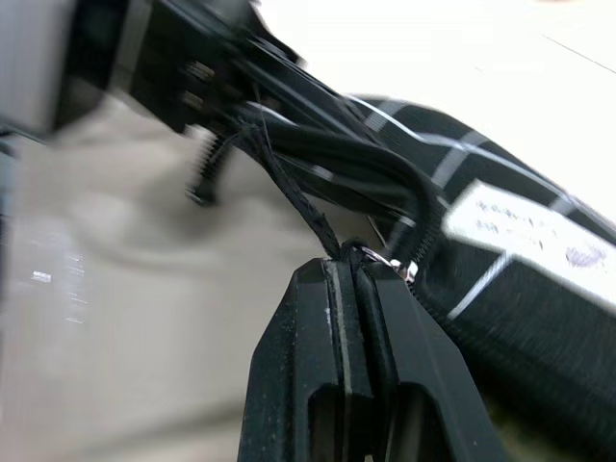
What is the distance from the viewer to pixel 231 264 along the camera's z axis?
0.512 feet

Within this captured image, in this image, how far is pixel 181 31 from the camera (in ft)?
0.370

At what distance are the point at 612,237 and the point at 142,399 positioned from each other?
0.514 feet

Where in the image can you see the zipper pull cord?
(322, 232)

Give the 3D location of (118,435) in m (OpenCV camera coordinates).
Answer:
(-0.058, 0.065, 0.118)

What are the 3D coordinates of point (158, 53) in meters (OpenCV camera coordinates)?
(-0.045, -0.055, 0.117)

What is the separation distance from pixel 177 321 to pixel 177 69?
8.8 centimetres

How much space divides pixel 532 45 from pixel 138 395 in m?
0.350

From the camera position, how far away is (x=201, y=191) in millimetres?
172

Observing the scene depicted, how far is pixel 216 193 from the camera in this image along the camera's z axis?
0.177 metres

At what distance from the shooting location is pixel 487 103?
0.239 m

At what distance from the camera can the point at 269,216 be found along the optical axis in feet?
0.555

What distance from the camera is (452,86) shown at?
0.830 ft

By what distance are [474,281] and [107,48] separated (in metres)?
0.126

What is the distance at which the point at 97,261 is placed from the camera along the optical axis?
0.526ft

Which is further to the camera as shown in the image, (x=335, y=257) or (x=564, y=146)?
(x=564, y=146)

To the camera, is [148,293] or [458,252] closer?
[458,252]

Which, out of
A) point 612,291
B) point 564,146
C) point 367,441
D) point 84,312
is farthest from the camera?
point 564,146
